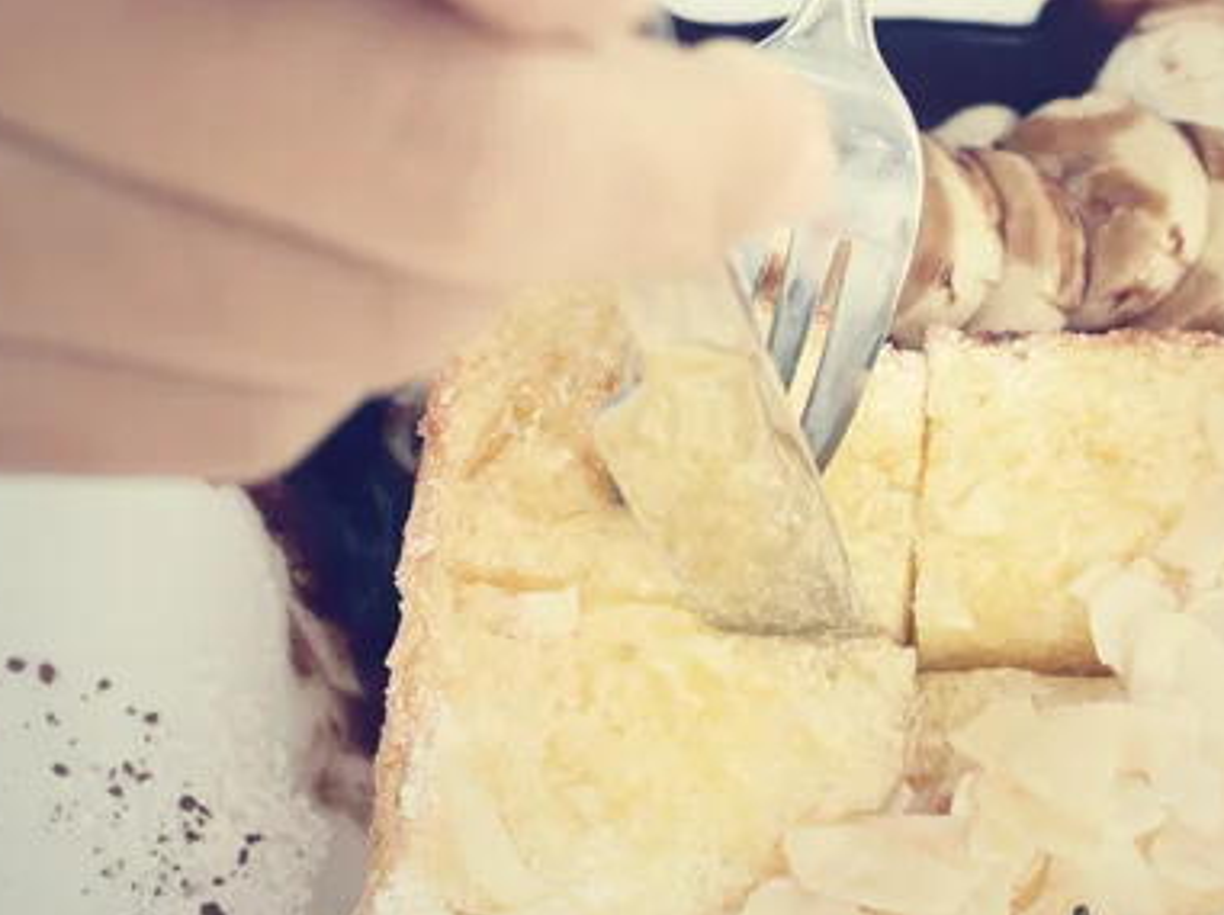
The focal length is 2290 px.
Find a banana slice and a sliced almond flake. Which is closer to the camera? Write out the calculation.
Banana slice: pixel (1122, 200), depth: about 25.2 cm
Sliced almond flake: pixel (888, 865), depth: about 21.4 cm
Comparison: 21.4 < 25.2
Answer: sliced almond flake
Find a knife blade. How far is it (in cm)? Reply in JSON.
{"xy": [724, 467], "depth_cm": 20.4}
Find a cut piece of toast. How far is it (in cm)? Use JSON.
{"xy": [1180, 486], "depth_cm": 23.4}
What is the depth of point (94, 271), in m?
0.145
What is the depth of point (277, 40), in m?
0.138
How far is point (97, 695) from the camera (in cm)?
24.4
